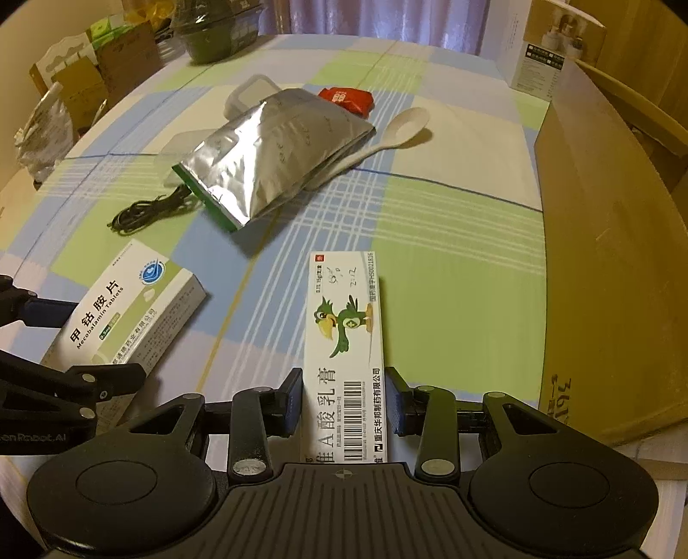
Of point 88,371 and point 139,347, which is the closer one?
point 88,371

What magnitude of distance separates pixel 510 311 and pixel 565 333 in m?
0.046

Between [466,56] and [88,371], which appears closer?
[88,371]

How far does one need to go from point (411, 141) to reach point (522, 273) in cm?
17.1

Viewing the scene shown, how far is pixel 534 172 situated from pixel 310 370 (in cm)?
30.3

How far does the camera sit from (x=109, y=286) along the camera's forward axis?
0.580ft

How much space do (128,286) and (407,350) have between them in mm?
181

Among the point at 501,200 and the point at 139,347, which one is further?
the point at 501,200

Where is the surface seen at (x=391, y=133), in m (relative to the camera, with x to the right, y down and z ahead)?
(0.049, -0.165, 0.293)

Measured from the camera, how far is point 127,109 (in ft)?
1.234

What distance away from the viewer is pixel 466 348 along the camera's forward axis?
0.186 metres

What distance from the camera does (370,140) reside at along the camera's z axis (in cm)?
29.1

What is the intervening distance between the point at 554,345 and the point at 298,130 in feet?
0.786

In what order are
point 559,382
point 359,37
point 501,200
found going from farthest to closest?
point 359,37, point 501,200, point 559,382

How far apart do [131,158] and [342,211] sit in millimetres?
277

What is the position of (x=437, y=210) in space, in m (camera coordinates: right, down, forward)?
(0.076, -0.070, 0.243)

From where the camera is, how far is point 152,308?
17.1 centimetres

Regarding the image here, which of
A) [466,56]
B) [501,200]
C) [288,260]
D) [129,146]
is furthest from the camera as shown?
[466,56]

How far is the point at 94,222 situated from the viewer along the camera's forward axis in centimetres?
24.9

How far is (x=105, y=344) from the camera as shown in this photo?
0.156 meters

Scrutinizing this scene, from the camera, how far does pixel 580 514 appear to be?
0.036 meters

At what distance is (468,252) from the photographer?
223 mm

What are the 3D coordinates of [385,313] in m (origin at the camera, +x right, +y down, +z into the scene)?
(0.027, 0.009, 0.199)
